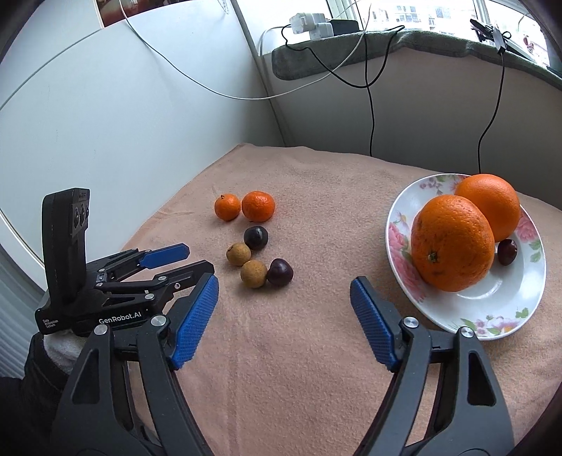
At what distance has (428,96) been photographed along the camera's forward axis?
263 millimetres

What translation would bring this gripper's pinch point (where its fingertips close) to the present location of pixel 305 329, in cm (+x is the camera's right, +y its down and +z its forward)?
(1.7, 5.1, 3.0)

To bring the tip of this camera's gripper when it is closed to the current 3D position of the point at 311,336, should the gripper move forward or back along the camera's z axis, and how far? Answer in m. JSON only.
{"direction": "forward", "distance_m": 0.024}

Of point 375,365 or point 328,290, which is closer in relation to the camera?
point 375,365

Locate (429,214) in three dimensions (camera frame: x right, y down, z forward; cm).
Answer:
(10.0, -0.5, 12.2)

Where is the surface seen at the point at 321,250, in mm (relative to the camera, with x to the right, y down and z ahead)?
(39, 29, 212)

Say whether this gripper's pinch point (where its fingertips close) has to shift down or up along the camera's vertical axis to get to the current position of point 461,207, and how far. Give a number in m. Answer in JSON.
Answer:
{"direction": "up", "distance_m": 0.045}

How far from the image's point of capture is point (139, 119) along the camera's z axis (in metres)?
0.280

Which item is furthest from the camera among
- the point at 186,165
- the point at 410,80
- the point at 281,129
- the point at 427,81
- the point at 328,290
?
the point at 281,129

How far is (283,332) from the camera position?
0.531ft

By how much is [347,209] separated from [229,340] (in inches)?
7.26

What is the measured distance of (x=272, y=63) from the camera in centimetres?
40.0

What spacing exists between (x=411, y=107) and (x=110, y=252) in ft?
1.978

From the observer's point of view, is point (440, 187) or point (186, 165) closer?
point (440, 187)

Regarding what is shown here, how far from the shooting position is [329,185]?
0.898 ft

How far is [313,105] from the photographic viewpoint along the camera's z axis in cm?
43.7

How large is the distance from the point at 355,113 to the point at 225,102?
27.7 centimetres

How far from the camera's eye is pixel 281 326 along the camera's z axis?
16.7cm

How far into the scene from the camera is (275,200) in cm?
28.9

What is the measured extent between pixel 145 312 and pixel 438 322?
18.8cm

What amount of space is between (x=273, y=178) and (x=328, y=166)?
86mm

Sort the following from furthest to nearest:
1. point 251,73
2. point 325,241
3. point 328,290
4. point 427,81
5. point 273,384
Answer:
1. point 251,73
2. point 427,81
3. point 325,241
4. point 328,290
5. point 273,384

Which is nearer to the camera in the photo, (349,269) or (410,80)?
(349,269)

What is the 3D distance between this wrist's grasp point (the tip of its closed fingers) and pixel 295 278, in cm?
7.3

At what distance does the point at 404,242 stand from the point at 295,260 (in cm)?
10.6

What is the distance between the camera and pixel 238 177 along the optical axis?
0.365 meters

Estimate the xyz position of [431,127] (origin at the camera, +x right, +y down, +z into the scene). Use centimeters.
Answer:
(27.2, -17.2, 29.9)
